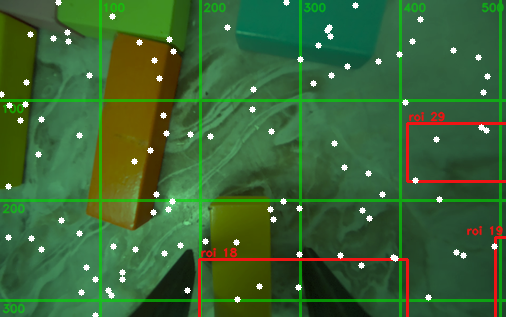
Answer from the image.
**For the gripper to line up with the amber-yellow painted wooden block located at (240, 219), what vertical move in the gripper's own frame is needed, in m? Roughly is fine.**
up: 0.03

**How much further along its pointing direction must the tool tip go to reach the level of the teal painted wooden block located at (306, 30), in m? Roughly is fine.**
0.03

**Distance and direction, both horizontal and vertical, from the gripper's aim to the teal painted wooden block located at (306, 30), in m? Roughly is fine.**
right: 0.02 / up: 0.10

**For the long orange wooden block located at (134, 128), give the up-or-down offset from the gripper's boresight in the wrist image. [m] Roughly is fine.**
up: 0.06

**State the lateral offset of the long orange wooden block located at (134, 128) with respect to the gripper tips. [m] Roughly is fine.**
left: 0.06

